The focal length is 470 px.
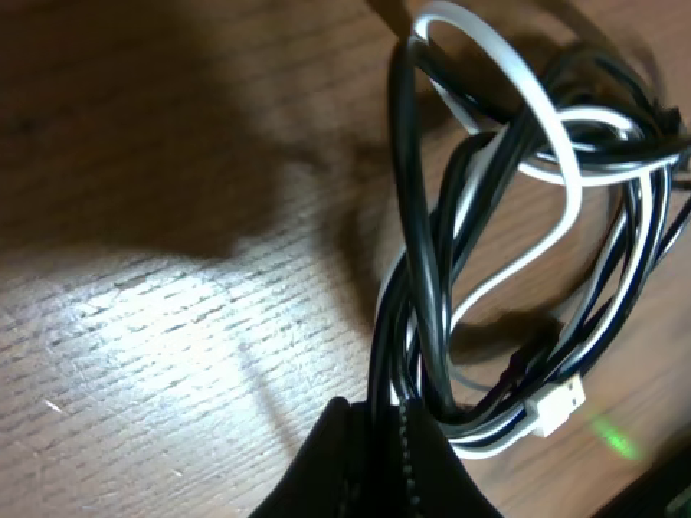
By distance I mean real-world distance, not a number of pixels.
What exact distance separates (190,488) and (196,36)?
11.9 cm

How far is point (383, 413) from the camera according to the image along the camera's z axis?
0.304ft

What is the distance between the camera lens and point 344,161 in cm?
11.2

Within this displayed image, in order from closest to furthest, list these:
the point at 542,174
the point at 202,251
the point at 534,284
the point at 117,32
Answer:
the point at 117,32
the point at 202,251
the point at 542,174
the point at 534,284

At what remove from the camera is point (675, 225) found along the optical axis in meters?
0.180

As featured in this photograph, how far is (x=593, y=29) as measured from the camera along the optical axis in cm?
12.7

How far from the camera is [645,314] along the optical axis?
22.1cm

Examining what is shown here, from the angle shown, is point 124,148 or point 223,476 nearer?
point 124,148

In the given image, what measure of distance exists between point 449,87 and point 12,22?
8.4 centimetres

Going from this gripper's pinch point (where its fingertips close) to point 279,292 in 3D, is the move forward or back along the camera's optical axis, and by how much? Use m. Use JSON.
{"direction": "forward", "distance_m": 0.025}

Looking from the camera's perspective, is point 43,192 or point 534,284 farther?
point 534,284

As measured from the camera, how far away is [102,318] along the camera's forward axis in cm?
10.3

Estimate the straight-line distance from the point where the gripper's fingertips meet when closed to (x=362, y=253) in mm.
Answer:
47

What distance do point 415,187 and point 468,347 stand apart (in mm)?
91

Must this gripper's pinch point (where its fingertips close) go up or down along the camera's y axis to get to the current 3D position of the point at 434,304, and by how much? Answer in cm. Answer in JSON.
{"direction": "up", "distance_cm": 2.4}

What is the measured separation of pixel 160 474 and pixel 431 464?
3.69 inches

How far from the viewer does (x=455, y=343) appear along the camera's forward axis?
16.3 cm

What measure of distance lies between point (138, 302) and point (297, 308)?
38mm

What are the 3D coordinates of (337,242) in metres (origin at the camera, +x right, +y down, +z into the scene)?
(-0.002, -0.004, 0.121)

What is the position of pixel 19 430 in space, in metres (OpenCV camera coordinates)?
(-0.071, 0.038, 0.106)

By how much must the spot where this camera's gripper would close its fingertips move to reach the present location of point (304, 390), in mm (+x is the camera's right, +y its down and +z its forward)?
(-18, 5, 45)

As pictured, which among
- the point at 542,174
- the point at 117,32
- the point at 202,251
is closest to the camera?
the point at 117,32

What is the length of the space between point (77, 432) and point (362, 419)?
71 millimetres

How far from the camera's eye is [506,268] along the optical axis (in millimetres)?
152

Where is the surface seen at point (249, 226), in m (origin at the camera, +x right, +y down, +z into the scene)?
(-0.022, -0.007, 0.109)

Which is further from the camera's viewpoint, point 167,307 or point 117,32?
point 167,307

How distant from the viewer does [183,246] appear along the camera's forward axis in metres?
0.104
